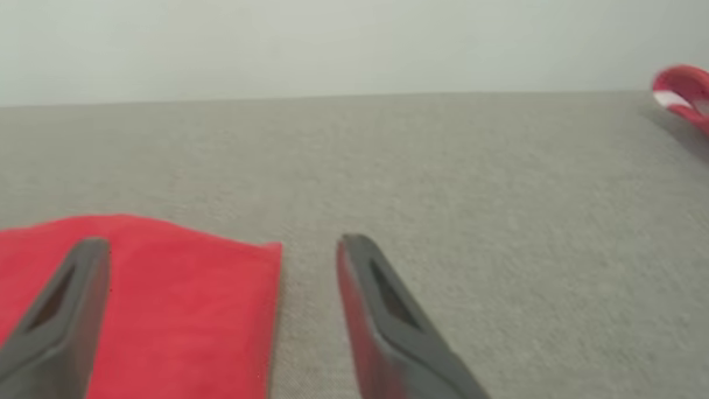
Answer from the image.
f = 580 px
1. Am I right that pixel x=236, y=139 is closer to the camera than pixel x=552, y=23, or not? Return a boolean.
true
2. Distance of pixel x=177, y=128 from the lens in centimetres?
It's about 39.8 centimeters away.
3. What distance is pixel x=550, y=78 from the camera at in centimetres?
Estimated at 61.4 centimeters.
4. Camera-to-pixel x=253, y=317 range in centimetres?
About 20.1 centimeters from the camera.
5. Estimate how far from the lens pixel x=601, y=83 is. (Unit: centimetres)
About 61.5 centimeters from the camera.
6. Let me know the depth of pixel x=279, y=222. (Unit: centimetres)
Around 28.5 centimeters.
